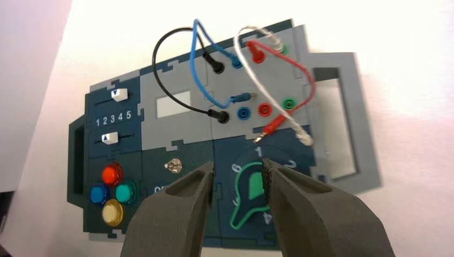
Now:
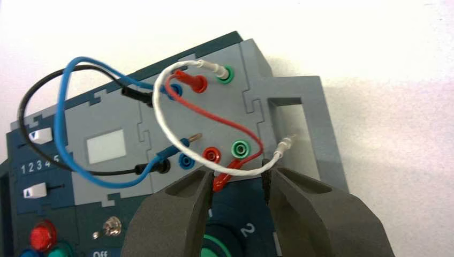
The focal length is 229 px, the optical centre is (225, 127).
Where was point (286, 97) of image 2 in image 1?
[327, 67]
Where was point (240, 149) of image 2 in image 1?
[288, 104]
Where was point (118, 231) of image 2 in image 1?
[178, 170]
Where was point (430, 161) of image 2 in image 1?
[439, 136]
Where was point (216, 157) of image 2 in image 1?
[268, 110]
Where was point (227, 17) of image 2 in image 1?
[273, 15]
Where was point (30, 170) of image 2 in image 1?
[104, 123]
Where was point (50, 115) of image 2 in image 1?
[127, 79]
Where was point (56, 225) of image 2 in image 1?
[123, 166]
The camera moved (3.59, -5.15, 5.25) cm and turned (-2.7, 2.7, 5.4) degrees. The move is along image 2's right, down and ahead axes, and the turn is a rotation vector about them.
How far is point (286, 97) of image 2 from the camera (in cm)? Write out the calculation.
Match in image 1: (327, 67)
Lens distortion: small
Without the rotation = (327, 67) rotated by (2.7, -2.7, -5.4) degrees = (309, 48)
Disparity in y = 48 − 97 = -49 px
Pixels from centre = 48 − 127 = -79 px
Depth = (focal length × move down − pixels from centre × move ahead) / disparity = (229 × (-5.15) − (-79) × 5.25) / (-49) = (-1179.35 − (-414.75)) / (-49) = -764.6 / (-49) = 15.6 cm
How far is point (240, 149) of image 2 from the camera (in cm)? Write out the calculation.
Match in image 1: (288, 104)
Lens distortion: small
Without the rotation = (288, 104) rotated by (2.7, -2.7, -5.4) degrees = (274, 88)
Disparity in y = 88 − 149 = -61 px
Pixels from centre = 88 − 127 = -39 px
Depth = (focal length × move down − pixels from centre × move ahead) / disparity = (229 × (-5.15) − (-39) × 5.25) / (-61) = (-1179.35 − (-204.75)) / (-61) = -974.6 / (-61) = 16.0 cm
